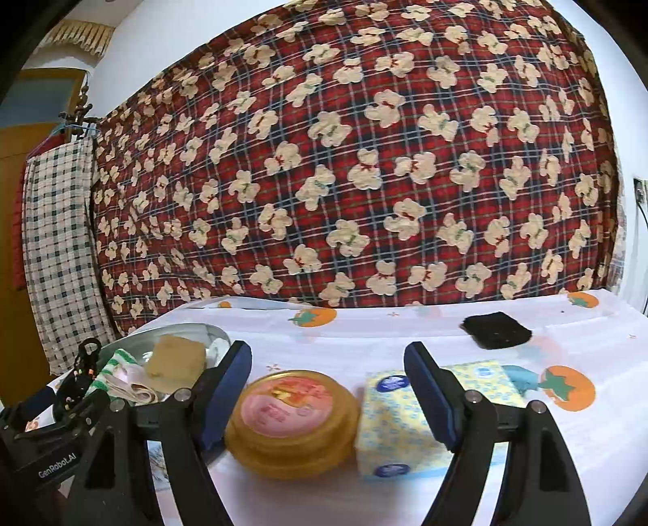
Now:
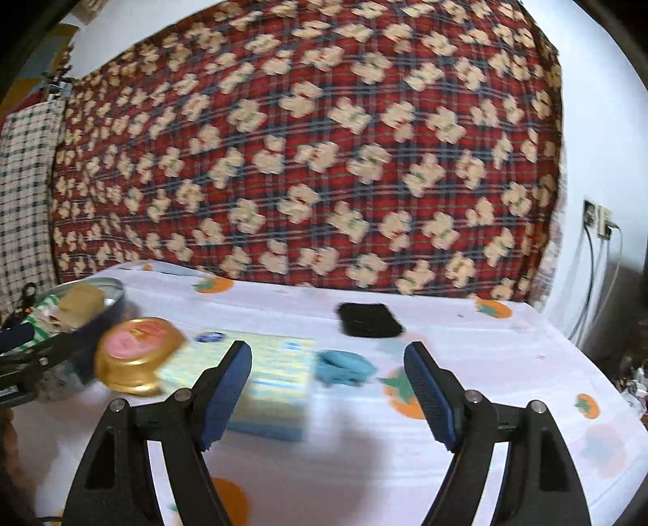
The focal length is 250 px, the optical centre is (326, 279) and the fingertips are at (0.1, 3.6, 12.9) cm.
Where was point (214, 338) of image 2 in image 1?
[400, 384]
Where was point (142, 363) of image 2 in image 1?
[320, 436]
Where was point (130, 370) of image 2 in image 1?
[305, 450]
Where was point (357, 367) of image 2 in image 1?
[525, 378]
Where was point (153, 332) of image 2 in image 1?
[307, 391]
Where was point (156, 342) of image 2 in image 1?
[321, 405]
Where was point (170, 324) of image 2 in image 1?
[321, 375]
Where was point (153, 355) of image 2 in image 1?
[331, 423]
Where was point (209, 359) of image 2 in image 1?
[416, 410]
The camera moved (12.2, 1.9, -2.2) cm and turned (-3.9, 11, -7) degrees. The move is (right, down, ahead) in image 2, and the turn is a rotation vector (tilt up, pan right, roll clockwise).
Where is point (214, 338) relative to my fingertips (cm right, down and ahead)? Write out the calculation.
In image 1: (400, 384)
Lens distortion: too large to triangulate
Estimated depth ≈ 22.3 cm
Right of the camera ≈ -11.1 cm
Down from the camera ≈ 5.9 cm
Offset = (right, down, depth) − fingertips = (-11.1, 5.9, 22.3) − (0.1, 3.6, 12.9) = (-11.2, 2.3, 9.4) cm
Between the fingers? no
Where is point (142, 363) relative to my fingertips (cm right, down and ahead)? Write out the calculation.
In image 1: (320, 436)
Lens distortion: too large to triangulate
Estimated depth ≈ 17.1 cm
Right of the camera ≈ -16.8 cm
Down from the camera ≈ 7.6 cm
Offset = (right, down, depth) − fingertips = (-16.8, 7.6, 17.1) − (0.1, 3.6, 12.9) = (-16.9, 4.0, 4.2) cm
Between the fingers? no
